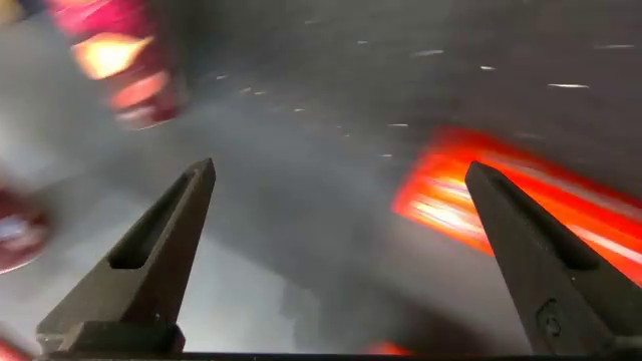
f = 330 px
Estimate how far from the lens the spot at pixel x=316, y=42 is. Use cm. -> 32.9 cm
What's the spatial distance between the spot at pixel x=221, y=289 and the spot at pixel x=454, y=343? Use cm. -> 21.6 cm
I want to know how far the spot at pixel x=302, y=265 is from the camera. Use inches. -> 12.5 in
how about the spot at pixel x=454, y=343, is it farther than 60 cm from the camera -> No
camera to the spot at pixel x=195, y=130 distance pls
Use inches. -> 15.2 in
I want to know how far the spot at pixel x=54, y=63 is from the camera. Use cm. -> 42.4 cm
